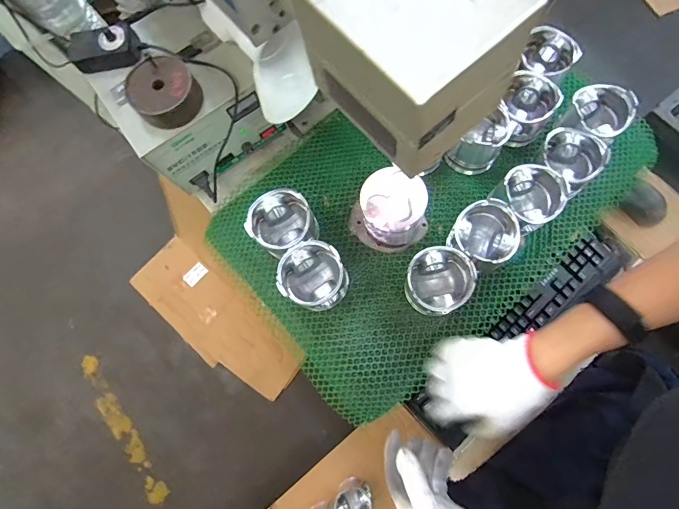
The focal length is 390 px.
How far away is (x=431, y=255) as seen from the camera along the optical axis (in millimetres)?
544

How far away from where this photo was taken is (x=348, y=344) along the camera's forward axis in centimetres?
59.5

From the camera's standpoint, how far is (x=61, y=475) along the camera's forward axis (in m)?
1.402

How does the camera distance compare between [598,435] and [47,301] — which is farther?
[47,301]

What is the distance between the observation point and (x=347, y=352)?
59.2 cm

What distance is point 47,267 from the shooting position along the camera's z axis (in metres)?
1.628

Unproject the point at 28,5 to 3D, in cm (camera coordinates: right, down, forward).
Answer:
(-42.1, -34.0, 57.7)

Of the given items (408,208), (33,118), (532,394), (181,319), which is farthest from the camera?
(33,118)

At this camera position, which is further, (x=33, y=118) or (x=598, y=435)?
(x=33, y=118)

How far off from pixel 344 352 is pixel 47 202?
1696 mm

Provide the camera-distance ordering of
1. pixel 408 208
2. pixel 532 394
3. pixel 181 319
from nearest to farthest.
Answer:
pixel 532 394, pixel 408 208, pixel 181 319

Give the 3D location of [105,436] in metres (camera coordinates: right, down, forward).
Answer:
(-0.823, 0.647, 1.477)

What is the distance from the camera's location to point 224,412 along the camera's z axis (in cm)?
136.7

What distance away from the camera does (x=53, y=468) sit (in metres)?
1.403

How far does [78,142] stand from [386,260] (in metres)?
1.777

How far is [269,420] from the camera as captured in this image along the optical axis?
53.54 inches

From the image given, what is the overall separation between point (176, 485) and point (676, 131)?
5.405ft

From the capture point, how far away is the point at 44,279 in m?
1.613

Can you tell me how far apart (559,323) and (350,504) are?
868 millimetres

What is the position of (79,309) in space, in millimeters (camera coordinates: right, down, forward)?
(-971, 208, 1579)

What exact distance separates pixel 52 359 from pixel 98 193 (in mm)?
703

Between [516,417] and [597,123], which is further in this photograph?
[597,123]

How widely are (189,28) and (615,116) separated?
68.9 centimetres
